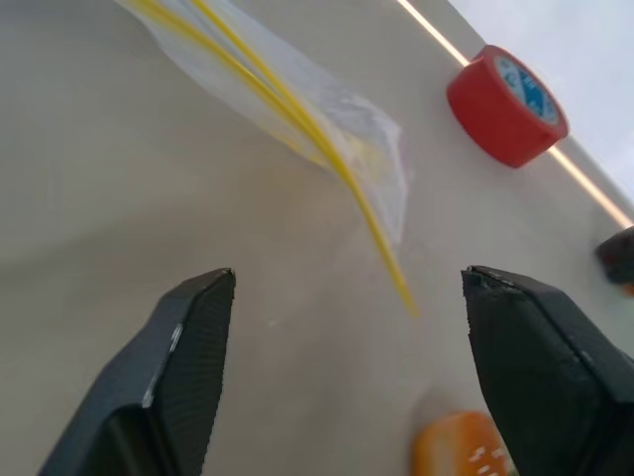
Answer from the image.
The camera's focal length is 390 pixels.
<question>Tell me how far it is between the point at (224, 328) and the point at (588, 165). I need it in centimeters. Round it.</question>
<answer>61 centimeters</answer>
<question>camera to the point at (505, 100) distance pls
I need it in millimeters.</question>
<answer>It's about 346 millimeters away.</answer>
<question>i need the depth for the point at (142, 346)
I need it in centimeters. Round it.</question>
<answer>That's 6 centimeters.</answer>
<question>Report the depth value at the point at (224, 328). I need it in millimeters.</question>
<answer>Roughly 91 millimeters.</answer>
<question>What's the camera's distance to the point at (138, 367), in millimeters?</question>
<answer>Roughly 59 millimeters.</answer>
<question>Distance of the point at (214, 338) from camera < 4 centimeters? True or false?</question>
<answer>false</answer>
